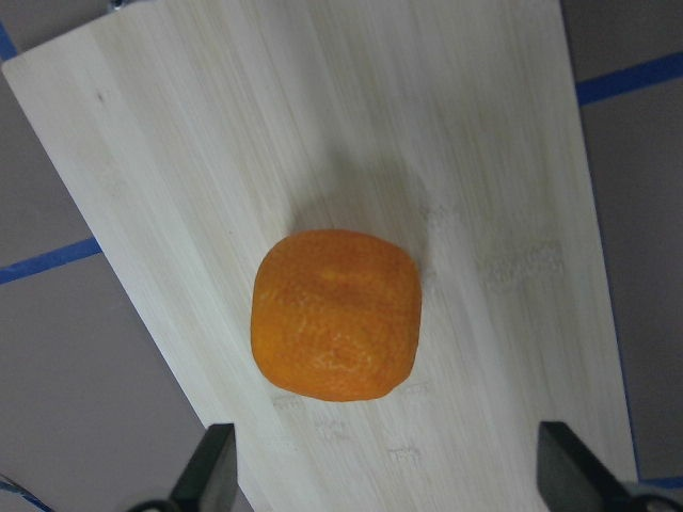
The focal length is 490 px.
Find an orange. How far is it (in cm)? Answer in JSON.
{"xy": [337, 293], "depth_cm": 18.3}
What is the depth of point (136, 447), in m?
0.348
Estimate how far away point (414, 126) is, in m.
0.211
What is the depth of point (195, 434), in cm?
33.1
